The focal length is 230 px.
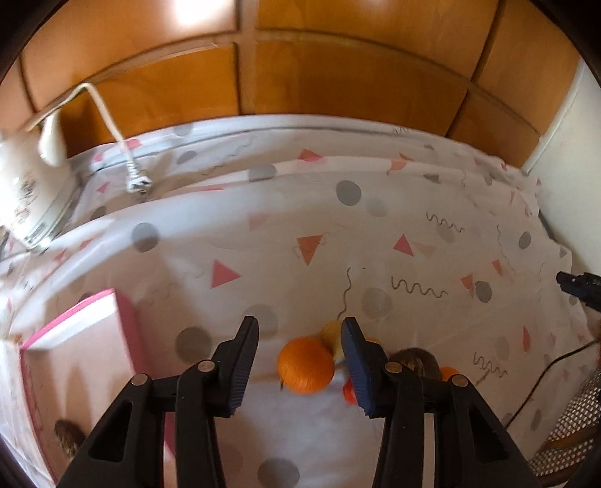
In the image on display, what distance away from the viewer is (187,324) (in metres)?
0.16

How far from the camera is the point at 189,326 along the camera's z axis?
16.0 cm

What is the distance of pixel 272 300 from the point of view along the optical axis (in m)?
0.18

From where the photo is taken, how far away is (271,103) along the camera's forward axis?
0.27 meters

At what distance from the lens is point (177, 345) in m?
0.15

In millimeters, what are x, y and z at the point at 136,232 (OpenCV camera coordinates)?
(-155, -27, 181)

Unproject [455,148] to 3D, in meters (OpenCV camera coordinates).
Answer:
(0.311, -0.222, 0.339)

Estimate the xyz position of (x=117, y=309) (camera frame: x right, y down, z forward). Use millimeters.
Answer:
(-135, 36, 130)

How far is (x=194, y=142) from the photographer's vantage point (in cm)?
26.6

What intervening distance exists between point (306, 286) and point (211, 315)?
8.1 centimetres

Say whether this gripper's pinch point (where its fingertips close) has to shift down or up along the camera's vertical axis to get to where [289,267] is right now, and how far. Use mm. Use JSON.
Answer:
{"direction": "up", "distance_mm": 29}

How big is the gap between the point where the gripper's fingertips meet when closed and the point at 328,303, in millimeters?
61

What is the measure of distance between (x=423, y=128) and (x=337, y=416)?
44.6 cm

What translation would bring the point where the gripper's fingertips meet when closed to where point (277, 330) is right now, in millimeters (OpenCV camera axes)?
(-16, 18, 39)

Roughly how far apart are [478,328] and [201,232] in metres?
0.30

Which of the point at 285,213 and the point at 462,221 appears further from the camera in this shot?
the point at 462,221

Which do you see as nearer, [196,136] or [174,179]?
[174,179]

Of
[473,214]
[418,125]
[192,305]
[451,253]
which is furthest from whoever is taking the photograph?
[418,125]

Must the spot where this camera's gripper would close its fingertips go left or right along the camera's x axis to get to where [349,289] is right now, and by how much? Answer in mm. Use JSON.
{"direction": "right", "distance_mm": 44}

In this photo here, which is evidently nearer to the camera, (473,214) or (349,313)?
(349,313)

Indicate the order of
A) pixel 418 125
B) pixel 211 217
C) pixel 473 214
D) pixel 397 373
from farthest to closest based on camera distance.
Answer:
1. pixel 418 125
2. pixel 473 214
3. pixel 211 217
4. pixel 397 373

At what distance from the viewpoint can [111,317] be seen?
0.486 feet

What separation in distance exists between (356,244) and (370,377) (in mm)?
162

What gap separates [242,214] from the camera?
0.707 ft

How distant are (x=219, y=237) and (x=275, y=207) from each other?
6.3 cm

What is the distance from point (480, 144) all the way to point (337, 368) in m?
0.54

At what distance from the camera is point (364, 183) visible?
0.25 meters
